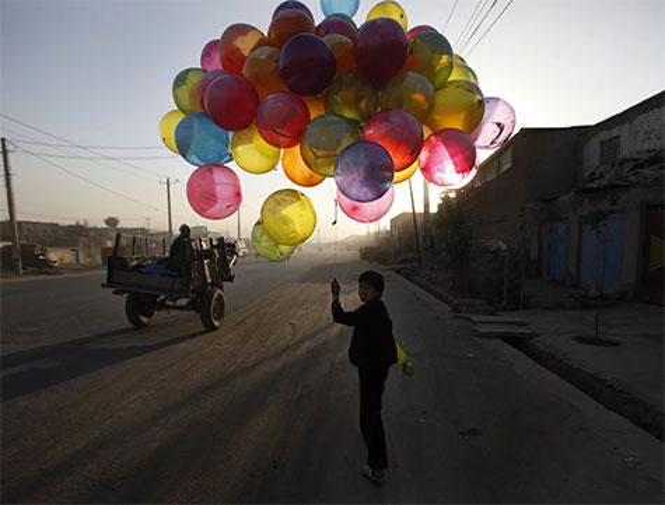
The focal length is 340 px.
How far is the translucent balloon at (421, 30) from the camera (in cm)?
318.8
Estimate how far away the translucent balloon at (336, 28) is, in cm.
292.4
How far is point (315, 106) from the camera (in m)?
2.94
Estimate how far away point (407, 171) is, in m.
3.19
